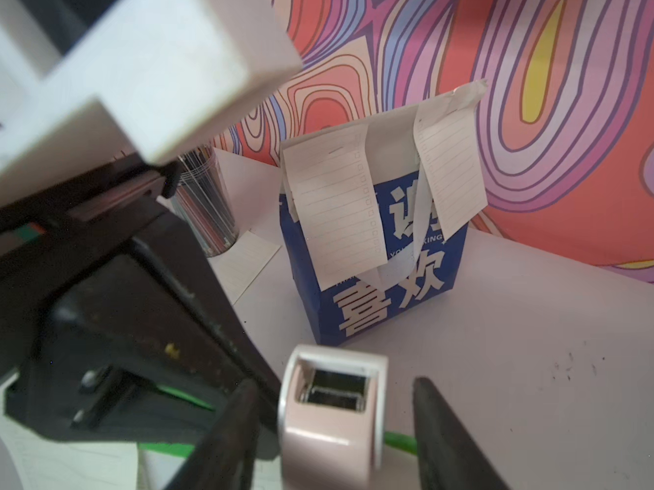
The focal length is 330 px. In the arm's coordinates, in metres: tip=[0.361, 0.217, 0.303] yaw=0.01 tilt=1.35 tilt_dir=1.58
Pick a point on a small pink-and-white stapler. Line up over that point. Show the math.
Small pink-and-white stapler: at (331, 430)
Going straight down, the gripper lands at: (340, 409)
Offset right in the image ≈ -0.002 m
Offset up in the image ≈ -0.005 m
Image right, in the arm's axes = (cos(yaw), sin(yaw)) = (cos(0.01), sin(0.01)) = (1.000, 0.010)
Image up, in the arm's axes = (-sin(yaw), cos(yaw)) = (-0.010, 1.000)
Move = offset right × image right + offset up × image up = -0.002 × (1.000, 0.010) + (-0.005) × (-0.010, 1.000) = (-0.002, -0.005) m
New position = tip + move = (0.361, 0.217) + (-0.002, -0.005) = (0.359, 0.212) m
Distance to move = √((-0.002)² + (-0.005)²) = 0.005 m
Lined up to begin with (within 0.02 m)? 0.005 < 0.02, so yes
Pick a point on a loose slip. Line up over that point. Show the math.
Loose slip: at (252, 261)
Going straight down, the gripper lands at: (340, 409)
Offset right in the image ≈ -0.134 m
Offset up in the image ≈ 0.303 m
Image right, in the arm's axes = (cos(yaw), sin(yaw)) = (cos(0.01), sin(0.01)) = (1.000, 0.010)
Image up, in the arm's axes = (-sin(yaw), cos(yaw)) = (-0.010, 1.000)
Move = offset right × image right + offset up × image up = -0.134 × (1.000, 0.010) + 0.303 × (-0.010, 1.000) = (-0.137, 0.302) m
New position = tip + move = (0.361, 0.217) + (-0.137, 0.302) = (0.224, 0.519) m
Distance to move = √((-0.137)² + 0.302²) = 0.332 m
Lined up to begin with (within 0.02 m)? 0.332 ≥ 0.02, so no
